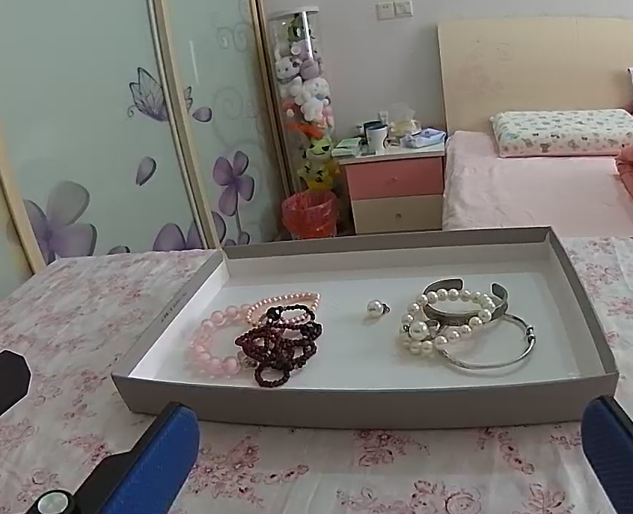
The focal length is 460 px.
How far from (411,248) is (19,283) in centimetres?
95.2

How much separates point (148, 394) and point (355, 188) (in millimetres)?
1869

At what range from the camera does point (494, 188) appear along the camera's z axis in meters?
1.417

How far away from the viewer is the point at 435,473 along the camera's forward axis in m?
0.219

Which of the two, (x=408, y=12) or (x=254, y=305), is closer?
(x=254, y=305)

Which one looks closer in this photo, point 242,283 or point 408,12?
point 242,283

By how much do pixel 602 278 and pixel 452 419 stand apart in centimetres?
21.6

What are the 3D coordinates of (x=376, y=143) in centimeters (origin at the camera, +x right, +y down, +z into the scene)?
(26.6, -52.0, 205.7)

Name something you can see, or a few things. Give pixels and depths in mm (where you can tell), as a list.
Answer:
- silver bangle [494, 358]
- pink bead bracelet [213, 343]
- pearl bracelet [430, 331]
- dark red bead bracelet [280, 346]
- grey tray [363, 406]: 247 mm

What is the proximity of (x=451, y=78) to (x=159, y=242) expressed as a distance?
4.850 feet

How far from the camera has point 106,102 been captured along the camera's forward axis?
1272 mm

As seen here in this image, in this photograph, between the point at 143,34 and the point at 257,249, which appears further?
the point at 143,34

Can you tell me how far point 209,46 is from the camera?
1.781 metres

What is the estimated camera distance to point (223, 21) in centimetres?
186.4

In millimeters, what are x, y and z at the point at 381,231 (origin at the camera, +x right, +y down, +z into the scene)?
(301, -119, 2145)

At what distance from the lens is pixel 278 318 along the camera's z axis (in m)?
0.362

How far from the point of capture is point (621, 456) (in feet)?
0.240

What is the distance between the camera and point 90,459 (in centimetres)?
27.3
